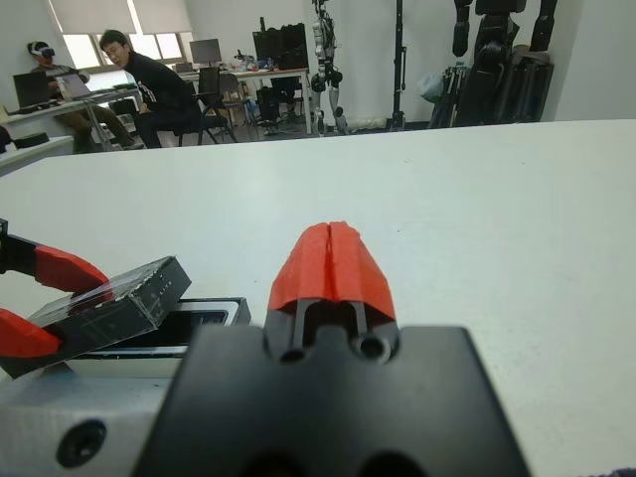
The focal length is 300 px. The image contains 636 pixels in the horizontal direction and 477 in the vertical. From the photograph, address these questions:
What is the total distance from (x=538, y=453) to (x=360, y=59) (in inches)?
142.39

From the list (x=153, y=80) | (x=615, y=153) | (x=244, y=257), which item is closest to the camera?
(x=244, y=257)

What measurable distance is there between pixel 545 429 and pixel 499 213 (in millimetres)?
232

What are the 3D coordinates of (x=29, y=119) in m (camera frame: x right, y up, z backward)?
(-2.166, 1.000, -2.077)

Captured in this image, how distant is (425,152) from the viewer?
1.675ft

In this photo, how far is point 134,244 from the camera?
0.325 m

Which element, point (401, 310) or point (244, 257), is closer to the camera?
point (401, 310)

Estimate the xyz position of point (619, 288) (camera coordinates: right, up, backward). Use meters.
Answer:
(0.210, -0.023, -0.209)

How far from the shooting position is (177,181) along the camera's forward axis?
0.494 metres

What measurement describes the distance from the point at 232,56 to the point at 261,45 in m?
0.714

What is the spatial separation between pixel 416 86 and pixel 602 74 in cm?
167.9

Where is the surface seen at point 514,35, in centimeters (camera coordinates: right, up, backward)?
(111.9, 133.2, -174.4)

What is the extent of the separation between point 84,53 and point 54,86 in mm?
1202

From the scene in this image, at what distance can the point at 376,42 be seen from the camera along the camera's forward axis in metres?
2.947

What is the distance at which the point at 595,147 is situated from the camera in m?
0.467

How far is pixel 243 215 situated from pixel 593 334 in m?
0.338

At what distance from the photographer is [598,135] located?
51.8 centimetres

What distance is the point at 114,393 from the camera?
17.6 cm

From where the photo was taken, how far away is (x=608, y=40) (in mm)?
1652

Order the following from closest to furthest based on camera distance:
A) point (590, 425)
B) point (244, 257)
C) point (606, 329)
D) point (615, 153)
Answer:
point (590, 425) < point (606, 329) < point (244, 257) < point (615, 153)

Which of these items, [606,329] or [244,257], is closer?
[606,329]

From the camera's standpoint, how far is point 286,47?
3.227 metres

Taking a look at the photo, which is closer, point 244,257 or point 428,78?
point 244,257
